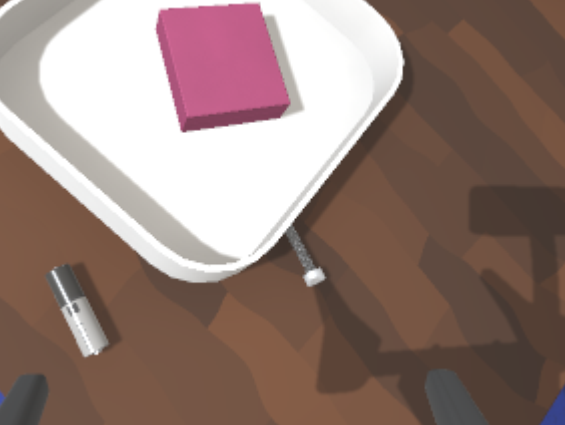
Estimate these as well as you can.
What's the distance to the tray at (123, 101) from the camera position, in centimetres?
34.5

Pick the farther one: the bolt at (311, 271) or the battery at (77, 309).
bolt

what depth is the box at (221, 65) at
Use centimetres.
34.8

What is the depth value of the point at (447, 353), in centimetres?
37.6

